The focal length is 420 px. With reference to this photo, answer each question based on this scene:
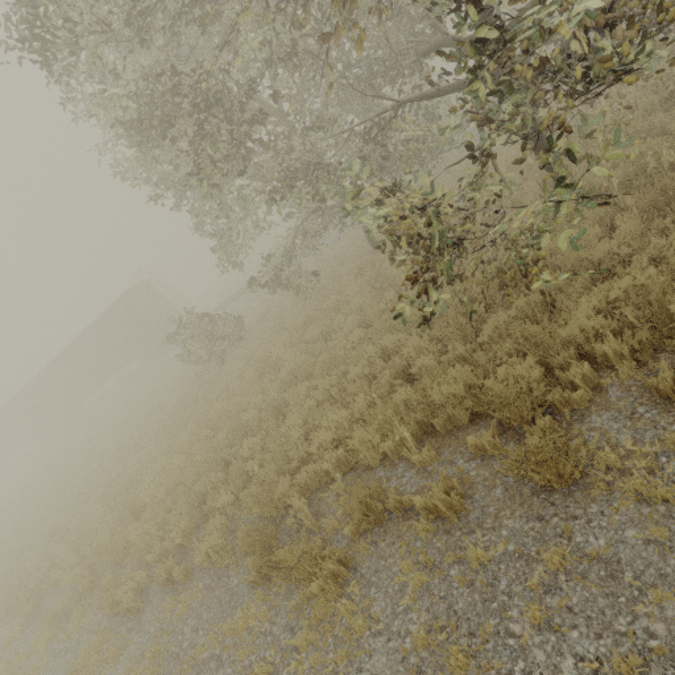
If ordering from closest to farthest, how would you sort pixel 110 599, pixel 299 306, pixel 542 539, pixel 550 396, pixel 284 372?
1. pixel 542 539
2. pixel 550 396
3. pixel 110 599
4. pixel 284 372
5. pixel 299 306

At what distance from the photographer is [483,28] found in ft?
12.7

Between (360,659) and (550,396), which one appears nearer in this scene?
(360,659)

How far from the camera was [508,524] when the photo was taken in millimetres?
4353

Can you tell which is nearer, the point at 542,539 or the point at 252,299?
the point at 542,539

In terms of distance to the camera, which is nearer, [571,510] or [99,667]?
[571,510]

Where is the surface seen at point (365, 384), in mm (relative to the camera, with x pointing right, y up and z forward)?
(513, -911, 8073)

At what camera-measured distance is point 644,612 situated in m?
3.17

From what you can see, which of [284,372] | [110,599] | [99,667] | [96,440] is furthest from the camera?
[96,440]

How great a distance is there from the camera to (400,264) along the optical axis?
7.17m

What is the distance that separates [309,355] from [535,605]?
815 cm

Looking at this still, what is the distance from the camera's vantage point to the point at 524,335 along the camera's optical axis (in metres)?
6.05

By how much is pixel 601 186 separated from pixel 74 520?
55.6 feet

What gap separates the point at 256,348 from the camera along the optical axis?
51.6 ft

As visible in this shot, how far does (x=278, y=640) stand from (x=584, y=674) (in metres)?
3.35

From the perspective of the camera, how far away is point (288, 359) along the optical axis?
12111mm

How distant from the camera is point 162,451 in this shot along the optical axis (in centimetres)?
1299

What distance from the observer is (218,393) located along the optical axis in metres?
14.1

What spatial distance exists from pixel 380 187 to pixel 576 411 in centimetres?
359

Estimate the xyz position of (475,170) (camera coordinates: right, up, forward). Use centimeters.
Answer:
(192, 233, 618)

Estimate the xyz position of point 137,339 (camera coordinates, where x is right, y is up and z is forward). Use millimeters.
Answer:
(-14242, -186, 29102)

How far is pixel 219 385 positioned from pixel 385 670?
11432mm
